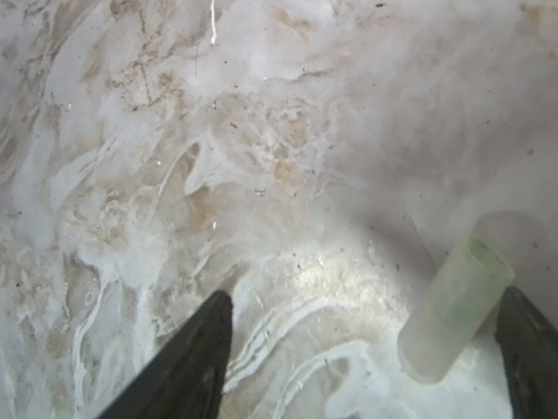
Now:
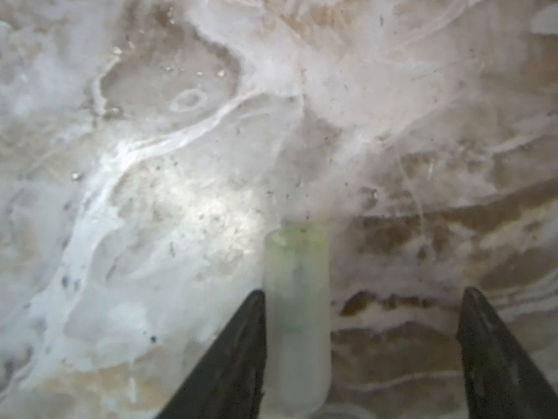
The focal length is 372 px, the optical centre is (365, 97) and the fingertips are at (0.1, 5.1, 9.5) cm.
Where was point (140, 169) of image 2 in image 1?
[84, 340]
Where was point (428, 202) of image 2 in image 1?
[178, 318]
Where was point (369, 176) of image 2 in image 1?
[152, 312]
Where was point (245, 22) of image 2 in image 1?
[94, 249]
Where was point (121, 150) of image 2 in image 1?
[77, 332]
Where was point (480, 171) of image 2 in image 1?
[192, 290]
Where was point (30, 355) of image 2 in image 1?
out of view
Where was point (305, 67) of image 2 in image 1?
[116, 262]
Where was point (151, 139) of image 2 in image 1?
[84, 323]
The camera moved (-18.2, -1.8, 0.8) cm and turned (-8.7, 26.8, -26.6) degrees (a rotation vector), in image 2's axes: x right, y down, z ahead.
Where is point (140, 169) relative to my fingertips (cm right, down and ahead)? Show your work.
In image 1: (84, 340)
Lens distortion: small
With the camera's turn undone = (84, 340) rotated by (8.7, -26.8, 26.6) degrees = (-507, 120)
Disparity in x = -507 − 140 = -647 px
Pixels from centre = -507 − 365 = -872 px
Depth = (focal length × move right − pixels from centre × move ahead) / disparity = (372 × (-18.2) − (-872) × 0.8) / (-647) = (-6770.4 − (-697.6)) / (-647) = -6072.8 / (-647) = 9.4 cm
Right of the camera = (x − centre x) × depth / focal length = (140 − 365) × 9.4 / 372 = -5.7 cm
Down from the camera = (y − centre y) × depth / focal length = (169 − 97) × 9.4 / 372 = 1.8 cm
From the fingertips = (right, down, depth) − fingertips = (-5.7, 1.8, 9.4) − (0.1, 5.1, 9.5) = (-5.8, -3.3, -0.1) cm
Between the fingers? no
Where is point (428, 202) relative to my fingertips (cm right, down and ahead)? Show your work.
In image 1: (178, 318)
Lens distortion: small
With the camera's turn undone = (178, 318) rotated by (8.7, -26.8, 26.6) degrees = (-230, 143)
Disparity in x = -230 − 428 = -658 px
Pixels from centre = -230 − 365 = -595 px
Depth = (focal length × move right − pixels from centre × move ahead) / disparity = (372 × (-18.2) − (-595) × 0.8) / (-658) = (-6770.4 − (-476)) / (-658) = -6294.4 / (-658) = 9.6 cm
Right of the camera ≈ 1.6 cm
Down from the camera ≈ 2.5 cm
From the fingertips = (right, down, depth) − fingertips = (1.6, 2.5, 9.6) − (0.1, 5.1, 9.5) = (1.5, -2.6, 0.1) cm
Between the fingers? no
